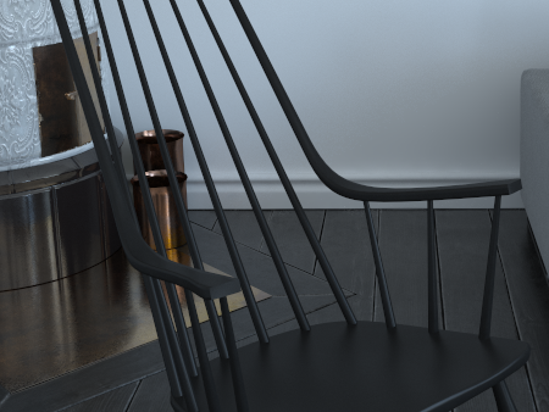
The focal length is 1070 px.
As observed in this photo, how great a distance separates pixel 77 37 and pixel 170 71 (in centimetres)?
112

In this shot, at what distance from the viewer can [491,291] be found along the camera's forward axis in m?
1.76

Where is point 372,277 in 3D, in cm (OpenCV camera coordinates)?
(27, 19, 300)

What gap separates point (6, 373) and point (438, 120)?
5.14 ft

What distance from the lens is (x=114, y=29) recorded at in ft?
11.2

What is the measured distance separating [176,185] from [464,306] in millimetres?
1153

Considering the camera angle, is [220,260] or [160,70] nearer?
[220,260]

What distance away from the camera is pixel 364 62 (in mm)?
3372

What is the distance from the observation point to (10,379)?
8.30 feet

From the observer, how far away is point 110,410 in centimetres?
238

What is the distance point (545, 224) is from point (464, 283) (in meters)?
0.31

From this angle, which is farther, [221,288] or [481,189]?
[481,189]

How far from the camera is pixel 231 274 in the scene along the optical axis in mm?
3051

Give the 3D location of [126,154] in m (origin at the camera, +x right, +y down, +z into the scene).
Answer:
(-0.49, -0.17, 3.56)

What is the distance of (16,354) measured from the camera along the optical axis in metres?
2.65

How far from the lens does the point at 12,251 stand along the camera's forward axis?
9.77ft

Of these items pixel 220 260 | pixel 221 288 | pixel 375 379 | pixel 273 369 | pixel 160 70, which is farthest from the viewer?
pixel 160 70

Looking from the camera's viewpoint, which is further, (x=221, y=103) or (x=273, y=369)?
(x=221, y=103)

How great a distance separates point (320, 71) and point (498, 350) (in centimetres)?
181

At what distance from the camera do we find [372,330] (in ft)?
6.24

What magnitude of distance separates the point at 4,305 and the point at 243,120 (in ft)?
3.26

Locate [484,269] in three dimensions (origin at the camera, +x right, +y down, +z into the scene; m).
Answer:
(0.58, 0.17, 3.01)

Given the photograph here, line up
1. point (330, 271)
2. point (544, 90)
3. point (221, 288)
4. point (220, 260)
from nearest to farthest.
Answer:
point (221, 288) < point (330, 271) < point (544, 90) < point (220, 260)
